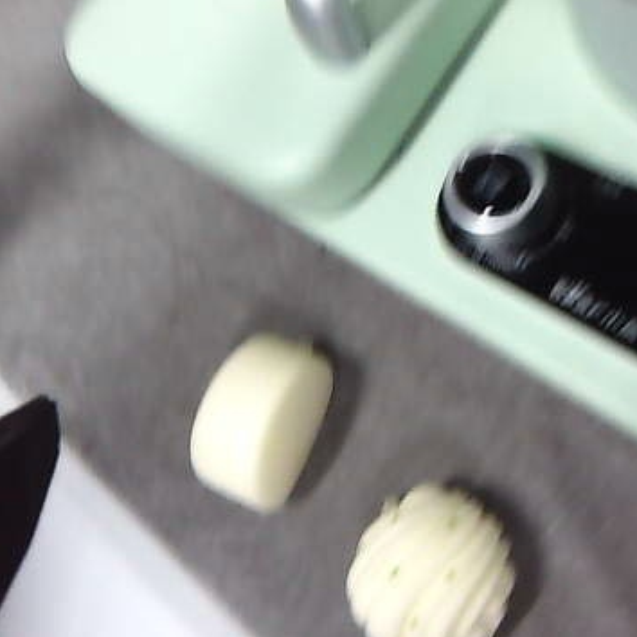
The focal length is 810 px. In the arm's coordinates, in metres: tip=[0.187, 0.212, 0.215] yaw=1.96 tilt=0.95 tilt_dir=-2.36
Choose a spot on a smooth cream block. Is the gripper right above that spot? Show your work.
Smooth cream block: at (260, 416)
Going straight down, the gripper lands at: (621, 549)
Gap right in the picture ≈ -0.114 m
Gap up in the picture ≈ 0.046 m
Picture right, in the arm's axes = (cos(yaw), sin(yaw)) = (cos(1.96), sin(1.96)) = (-0.379, 0.925)
Picture up, in the arm's axes = (-sin(yaw), cos(yaw)) = (-0.925, -0.379)
Move = gap right × picture right + gap up × picture up = -0.114 × (-0.379, 0.925) + 0.046 × (-0.925, -0.379) = (0.001, -0.123) m
Target = tip + move = (0.187, 0.212) + (0.001, -0.123) = (0.188, 0.089) m
Length of the move = √(0.001² + (-0.123)²) = 0.123 m
Lined up (within 0.02 m)? 0.123 ≥ 0.02, so no
